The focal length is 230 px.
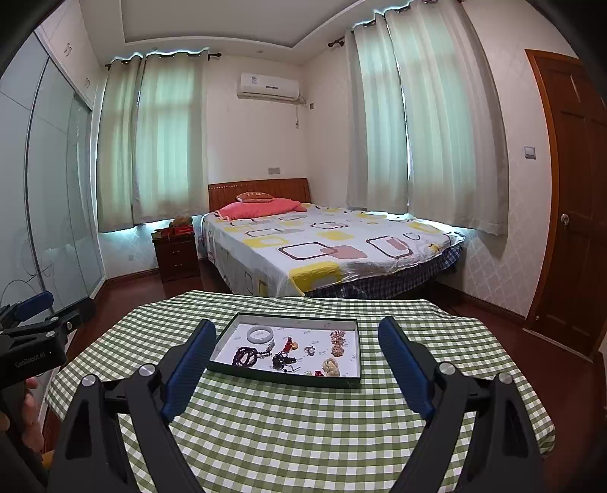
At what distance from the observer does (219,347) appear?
512 mm

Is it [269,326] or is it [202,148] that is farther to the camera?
[202,148]

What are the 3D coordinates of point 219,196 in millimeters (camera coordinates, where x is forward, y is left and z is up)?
(2568, 898, 762)

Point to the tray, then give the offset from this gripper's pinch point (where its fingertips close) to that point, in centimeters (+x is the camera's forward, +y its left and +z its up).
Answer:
(280, 373), offset (27.8, 3.0, -17.8)

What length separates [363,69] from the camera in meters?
1.66

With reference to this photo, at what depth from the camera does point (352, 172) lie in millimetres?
2245

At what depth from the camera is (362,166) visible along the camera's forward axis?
6.925 ft

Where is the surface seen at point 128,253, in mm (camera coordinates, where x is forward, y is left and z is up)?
(2192, 1936, 91)

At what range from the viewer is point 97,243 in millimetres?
1925

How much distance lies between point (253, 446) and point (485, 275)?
1.81m

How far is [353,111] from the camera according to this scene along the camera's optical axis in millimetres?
1946

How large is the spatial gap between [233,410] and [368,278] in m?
0.79

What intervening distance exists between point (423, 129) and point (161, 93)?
2.73 m

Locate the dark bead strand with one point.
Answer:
(246,356)

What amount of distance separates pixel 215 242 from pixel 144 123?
1668mm

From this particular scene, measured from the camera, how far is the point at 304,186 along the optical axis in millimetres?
3125

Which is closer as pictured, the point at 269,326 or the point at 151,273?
the point at 269,326

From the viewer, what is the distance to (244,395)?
0.39 m

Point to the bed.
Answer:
(326, 242)

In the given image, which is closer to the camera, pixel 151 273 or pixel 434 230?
pixel 434 230

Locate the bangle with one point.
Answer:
[260, 335]
